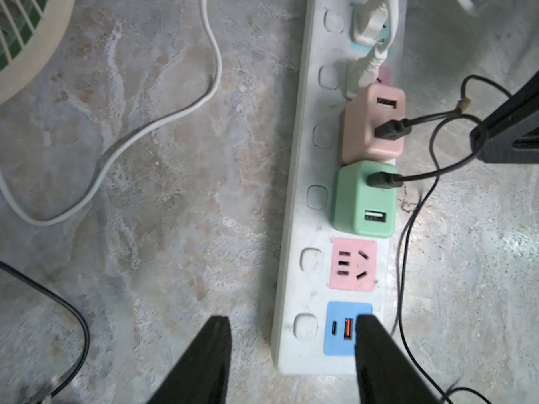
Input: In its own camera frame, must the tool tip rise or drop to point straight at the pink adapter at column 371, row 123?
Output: Up
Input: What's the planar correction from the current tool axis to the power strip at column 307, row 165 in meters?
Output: 0.010 m to the right, 0.007 m up
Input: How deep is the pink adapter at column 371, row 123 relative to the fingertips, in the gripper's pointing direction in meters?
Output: 0.088 m
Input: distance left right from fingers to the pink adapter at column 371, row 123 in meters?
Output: 0.045 m to the right
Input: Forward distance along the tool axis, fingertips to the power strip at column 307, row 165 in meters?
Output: 0.110 m
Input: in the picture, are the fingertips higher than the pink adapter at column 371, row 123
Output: No
